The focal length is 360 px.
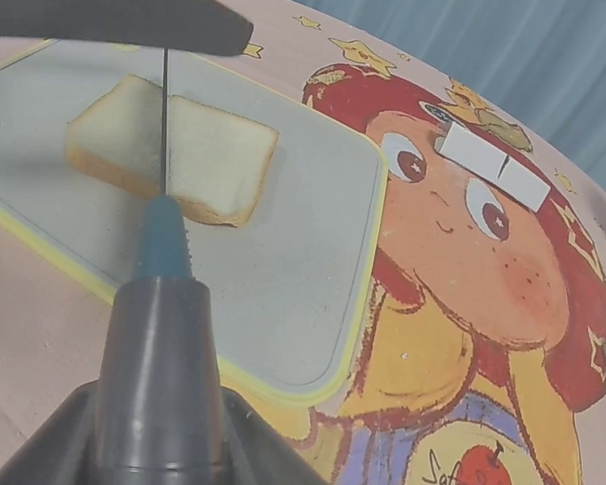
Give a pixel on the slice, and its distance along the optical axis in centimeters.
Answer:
(211,157), 17.4 centimeters

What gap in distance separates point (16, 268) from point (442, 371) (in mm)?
198

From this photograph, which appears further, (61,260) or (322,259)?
(322,259)

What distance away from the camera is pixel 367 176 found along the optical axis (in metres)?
0.239

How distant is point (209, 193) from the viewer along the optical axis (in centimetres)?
16.1

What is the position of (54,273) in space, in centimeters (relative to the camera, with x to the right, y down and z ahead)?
(-9.3, 1.5, 11.5)

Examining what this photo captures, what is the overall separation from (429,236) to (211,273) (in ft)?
0.486

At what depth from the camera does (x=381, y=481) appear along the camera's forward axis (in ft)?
0.442

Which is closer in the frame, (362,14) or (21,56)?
(21,56)

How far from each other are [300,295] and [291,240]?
2.9 cm

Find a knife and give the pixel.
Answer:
[162,242]

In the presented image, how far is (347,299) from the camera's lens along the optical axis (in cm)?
17.3

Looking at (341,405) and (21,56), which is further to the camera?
(21,56)

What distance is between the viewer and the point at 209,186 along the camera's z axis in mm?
163

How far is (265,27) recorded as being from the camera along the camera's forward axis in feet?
1.144

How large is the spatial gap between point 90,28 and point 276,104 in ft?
0.648

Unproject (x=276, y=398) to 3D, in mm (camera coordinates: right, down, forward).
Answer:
(-7, 58, 133)

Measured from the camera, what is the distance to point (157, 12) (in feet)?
0.223

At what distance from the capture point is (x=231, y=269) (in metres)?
0.153
